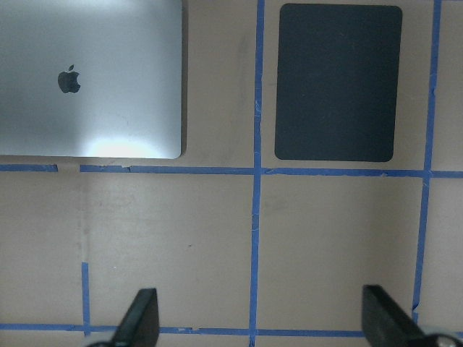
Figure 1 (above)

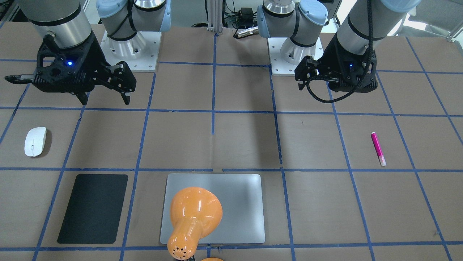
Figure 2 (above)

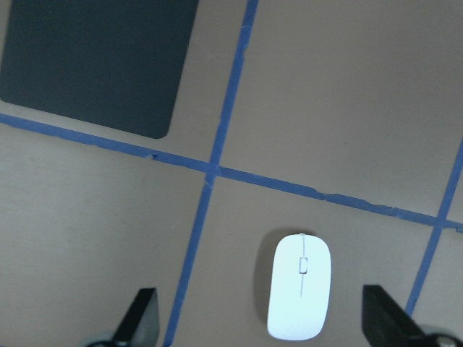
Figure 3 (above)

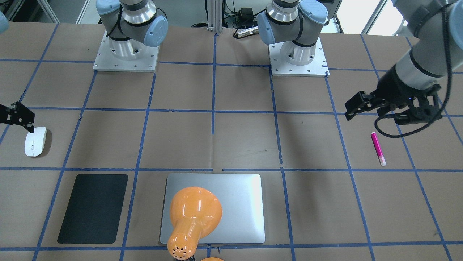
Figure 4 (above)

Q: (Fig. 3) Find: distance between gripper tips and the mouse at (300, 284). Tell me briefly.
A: I'd put it at 18 centimeters.
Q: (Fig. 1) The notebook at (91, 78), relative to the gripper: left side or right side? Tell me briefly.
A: From what I can see, left.
